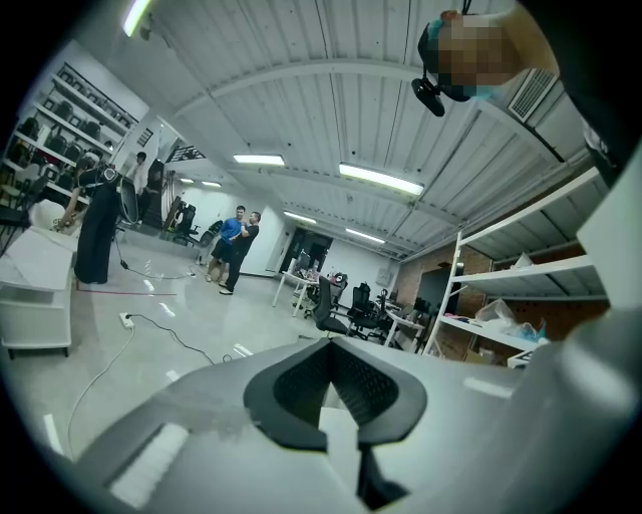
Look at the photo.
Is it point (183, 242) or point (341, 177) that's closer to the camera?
point (341, 177)
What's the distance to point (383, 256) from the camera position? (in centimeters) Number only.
416
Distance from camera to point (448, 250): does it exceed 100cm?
yep
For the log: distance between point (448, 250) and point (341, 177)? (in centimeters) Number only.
254
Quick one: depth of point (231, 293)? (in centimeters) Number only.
236
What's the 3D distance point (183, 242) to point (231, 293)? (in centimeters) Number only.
253
